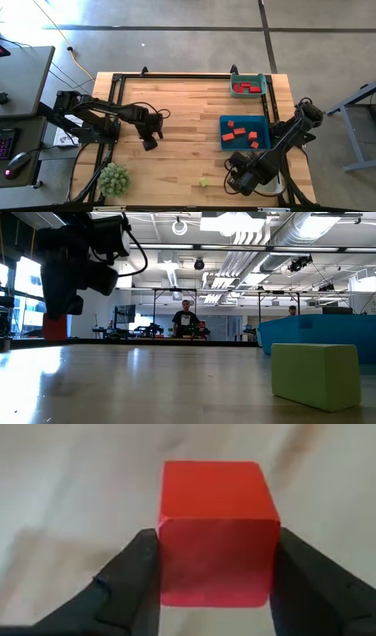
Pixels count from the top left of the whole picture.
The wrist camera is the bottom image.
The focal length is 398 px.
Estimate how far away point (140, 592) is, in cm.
7.3
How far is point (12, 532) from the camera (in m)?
0.126
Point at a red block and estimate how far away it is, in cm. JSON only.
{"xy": [214, 530], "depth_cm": 9.1}
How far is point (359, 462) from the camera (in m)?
0.184
